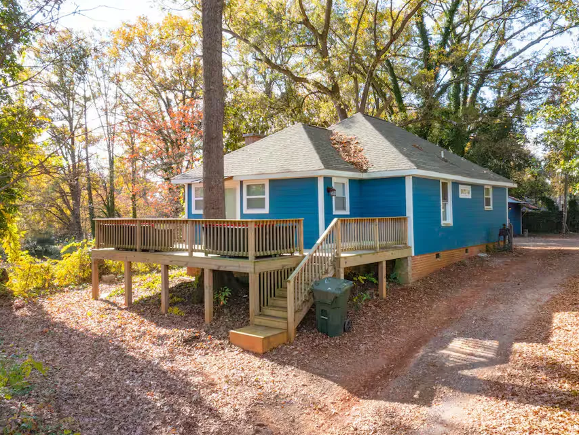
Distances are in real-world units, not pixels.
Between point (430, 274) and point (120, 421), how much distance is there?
34.8 ft

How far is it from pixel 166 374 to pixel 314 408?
268cm

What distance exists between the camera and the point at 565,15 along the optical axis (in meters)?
15.6

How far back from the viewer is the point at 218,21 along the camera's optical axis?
36.0ft

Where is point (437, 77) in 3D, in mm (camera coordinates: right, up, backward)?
(10273, 9680, -27362)

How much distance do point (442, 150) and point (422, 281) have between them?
7.82 meters

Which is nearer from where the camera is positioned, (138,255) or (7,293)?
(138,255)

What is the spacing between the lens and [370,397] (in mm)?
5913

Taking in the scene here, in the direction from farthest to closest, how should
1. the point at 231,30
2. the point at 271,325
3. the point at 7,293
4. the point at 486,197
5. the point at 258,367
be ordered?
the point at 231,30 → the point at 486,197 → the point at 7,293 → the point at 271,325 → the point at 258,367

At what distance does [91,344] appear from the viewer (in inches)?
333

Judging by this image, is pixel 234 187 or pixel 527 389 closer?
pixel 527 389

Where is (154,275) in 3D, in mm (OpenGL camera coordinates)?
(-4994, -2147, -14823)

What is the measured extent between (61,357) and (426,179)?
11.3 metres

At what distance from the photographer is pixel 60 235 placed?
32200 millimetres

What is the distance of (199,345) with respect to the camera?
8238 mm

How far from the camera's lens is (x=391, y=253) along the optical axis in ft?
37.1

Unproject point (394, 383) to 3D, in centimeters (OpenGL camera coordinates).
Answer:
(168, -264, -632)

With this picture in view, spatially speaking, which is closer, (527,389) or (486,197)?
(527,389)

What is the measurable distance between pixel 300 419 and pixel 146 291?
855cm

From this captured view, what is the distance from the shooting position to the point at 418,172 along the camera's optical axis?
12.3 m

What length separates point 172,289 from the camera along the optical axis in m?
12.2

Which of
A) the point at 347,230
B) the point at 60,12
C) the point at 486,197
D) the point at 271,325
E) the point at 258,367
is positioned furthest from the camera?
the point at 486,197

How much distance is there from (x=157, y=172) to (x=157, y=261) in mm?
15602
